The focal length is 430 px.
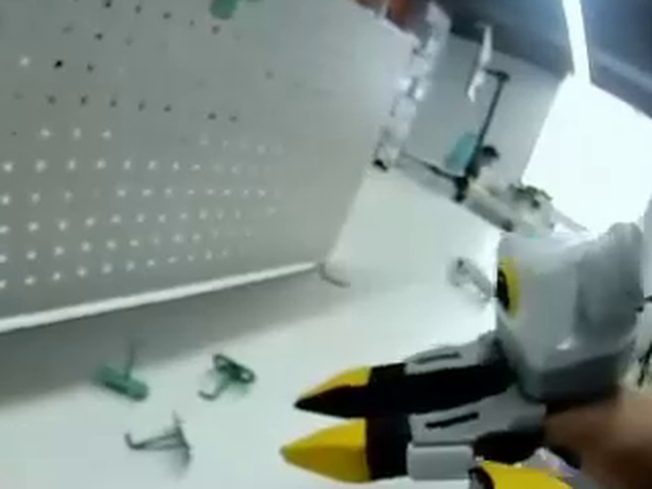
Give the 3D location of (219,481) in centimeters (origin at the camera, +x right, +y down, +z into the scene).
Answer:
(-6.9, 16.9, 26.8)

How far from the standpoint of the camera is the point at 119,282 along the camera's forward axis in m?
0.379

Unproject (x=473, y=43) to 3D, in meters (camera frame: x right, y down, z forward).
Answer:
(1.952, -2.462, 4.784)

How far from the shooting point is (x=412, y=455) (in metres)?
0.178

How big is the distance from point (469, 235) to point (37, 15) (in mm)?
1409

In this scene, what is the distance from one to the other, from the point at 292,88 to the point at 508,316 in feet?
1.092

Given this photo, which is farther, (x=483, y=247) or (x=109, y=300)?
(x=483, y=247)

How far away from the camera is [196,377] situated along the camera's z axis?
0.355 meters

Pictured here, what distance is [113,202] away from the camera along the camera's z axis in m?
0.330

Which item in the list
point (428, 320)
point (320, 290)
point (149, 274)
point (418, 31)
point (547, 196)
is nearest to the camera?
point (149, 274)

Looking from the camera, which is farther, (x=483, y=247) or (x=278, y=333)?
(x=483, y=247)

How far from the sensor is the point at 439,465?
6.94 inches

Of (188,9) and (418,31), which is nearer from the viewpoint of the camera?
(188,9)

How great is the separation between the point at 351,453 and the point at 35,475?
200 mm

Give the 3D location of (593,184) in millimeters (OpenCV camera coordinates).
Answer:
(3315, -760, 4509)

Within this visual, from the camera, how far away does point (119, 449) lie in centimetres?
25.4

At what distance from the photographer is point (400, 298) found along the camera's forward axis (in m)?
0.707

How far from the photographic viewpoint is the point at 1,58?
0.653 feet

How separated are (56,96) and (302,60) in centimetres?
25.7

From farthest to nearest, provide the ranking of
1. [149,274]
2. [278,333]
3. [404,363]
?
[278,333]
[149,274]
[404,363]

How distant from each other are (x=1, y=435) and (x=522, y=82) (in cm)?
587.2

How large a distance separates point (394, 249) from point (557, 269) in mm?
769

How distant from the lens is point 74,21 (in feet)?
0.749
